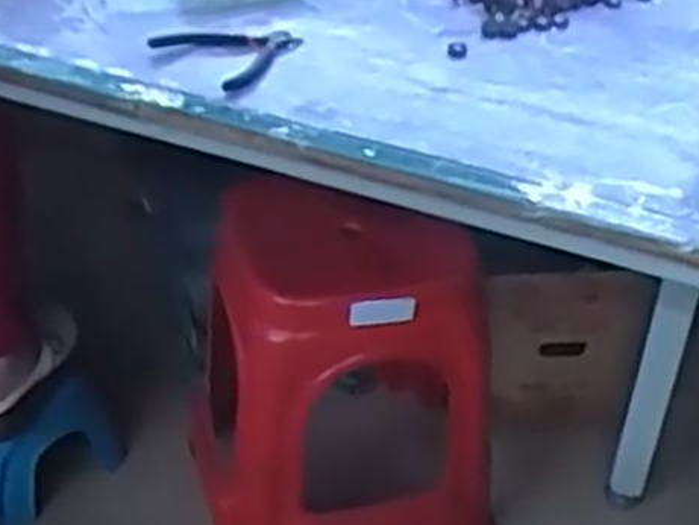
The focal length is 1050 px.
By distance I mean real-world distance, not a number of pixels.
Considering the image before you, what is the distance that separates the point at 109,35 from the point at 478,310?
549 millimetres

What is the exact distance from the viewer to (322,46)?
1.140m

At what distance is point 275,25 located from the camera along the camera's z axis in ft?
3.828

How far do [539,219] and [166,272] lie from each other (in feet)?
3.823

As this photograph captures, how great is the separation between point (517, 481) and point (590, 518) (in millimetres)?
130

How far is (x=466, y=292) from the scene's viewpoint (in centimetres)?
131.6

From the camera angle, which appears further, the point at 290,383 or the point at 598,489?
the point at 598,489

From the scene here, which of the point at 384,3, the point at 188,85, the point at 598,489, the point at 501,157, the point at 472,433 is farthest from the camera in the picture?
the point at 598,489

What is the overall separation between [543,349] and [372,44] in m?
0.638

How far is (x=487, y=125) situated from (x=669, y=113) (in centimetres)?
19.5

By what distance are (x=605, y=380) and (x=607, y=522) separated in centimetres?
22.4

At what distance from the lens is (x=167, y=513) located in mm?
1498

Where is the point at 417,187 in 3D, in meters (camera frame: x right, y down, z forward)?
(0.063, -0.068, 0.966)

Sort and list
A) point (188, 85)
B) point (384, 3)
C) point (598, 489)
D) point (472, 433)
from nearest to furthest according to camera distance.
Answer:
point (188, 85) < point (384, 3) < point (472, 433) < point (598, 489)

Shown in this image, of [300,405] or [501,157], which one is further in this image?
[300,405]

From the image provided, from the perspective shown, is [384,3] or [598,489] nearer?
[384,3]

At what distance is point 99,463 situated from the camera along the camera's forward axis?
1.556 m

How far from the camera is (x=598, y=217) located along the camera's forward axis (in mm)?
908

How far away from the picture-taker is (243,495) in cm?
141.8

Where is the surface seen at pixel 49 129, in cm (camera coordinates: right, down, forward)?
(-51.5, -22.7, 188.9)

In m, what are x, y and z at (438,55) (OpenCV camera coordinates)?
(0.097, -0.222, 1.141)

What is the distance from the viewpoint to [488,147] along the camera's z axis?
0.997 m

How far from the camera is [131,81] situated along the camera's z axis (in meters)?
1.060
